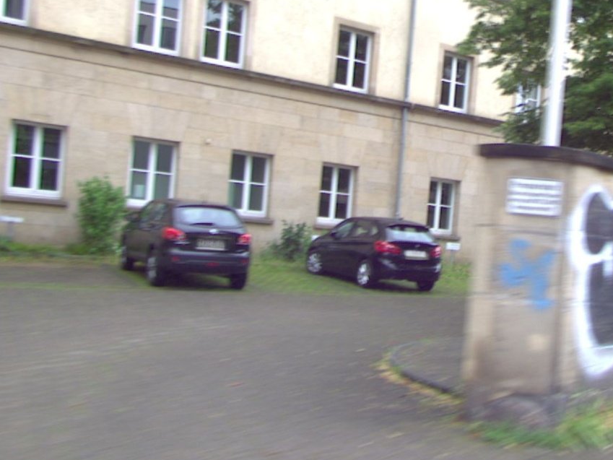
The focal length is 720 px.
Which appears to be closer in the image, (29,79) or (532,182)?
(532,182)

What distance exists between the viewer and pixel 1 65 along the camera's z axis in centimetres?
1734

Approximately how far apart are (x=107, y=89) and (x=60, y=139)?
5.29ft

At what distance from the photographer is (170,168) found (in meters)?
19.2

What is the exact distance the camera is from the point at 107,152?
720 inches

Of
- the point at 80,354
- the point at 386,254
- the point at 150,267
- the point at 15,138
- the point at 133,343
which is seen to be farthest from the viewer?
the point at 15,138

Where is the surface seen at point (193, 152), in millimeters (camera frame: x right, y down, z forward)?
(-2845, -1914, 19092)

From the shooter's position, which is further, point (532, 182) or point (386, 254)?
point (386, 254)

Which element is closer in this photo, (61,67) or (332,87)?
(61,67)

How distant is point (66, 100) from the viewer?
1790 centimetres

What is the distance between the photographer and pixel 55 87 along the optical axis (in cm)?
1780

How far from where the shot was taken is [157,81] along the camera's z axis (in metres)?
18.7

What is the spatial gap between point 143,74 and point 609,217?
50.5ft

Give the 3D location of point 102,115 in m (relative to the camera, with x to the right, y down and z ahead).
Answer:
(-4.86, -2.66, 18.21)

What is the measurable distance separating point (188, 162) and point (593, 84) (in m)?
11.0

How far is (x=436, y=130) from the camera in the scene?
21959 millimetres

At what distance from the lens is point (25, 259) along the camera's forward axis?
1620 centimetres

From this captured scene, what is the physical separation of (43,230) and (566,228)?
15279 millimetres

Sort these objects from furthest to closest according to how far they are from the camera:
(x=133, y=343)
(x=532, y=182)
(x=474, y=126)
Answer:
(x=474, y=126)
(x=133, y=343)
(x=532, y=182)

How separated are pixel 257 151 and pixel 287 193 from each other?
4.49 ft

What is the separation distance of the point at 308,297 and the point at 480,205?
8.14m

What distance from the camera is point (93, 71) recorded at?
18.1 meters

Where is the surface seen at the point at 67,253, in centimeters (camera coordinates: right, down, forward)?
(-531, 53, 1695)
